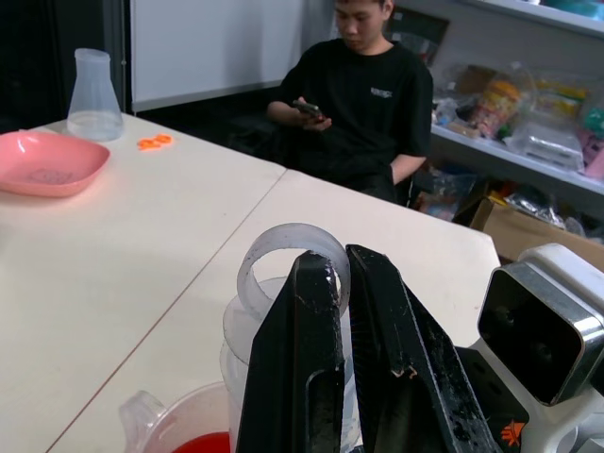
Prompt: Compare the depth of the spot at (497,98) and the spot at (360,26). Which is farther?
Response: The spot at (497,98) sits farther back.

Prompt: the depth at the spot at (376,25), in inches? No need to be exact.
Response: It's roughly 42 in from the lens.

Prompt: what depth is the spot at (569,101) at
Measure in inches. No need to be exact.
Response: Depth: 58 in.

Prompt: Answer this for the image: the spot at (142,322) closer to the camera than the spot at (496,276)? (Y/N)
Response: N

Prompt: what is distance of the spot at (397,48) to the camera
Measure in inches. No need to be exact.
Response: The spot at (397,48) sits about 46 in away.

